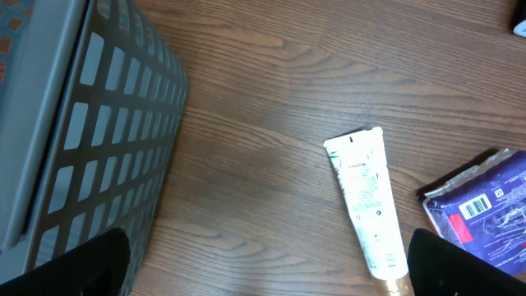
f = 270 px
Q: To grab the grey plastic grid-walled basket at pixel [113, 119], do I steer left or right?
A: left
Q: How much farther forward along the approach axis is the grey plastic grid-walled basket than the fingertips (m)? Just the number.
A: 0.096
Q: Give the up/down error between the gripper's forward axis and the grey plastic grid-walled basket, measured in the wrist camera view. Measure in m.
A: 0.012 up
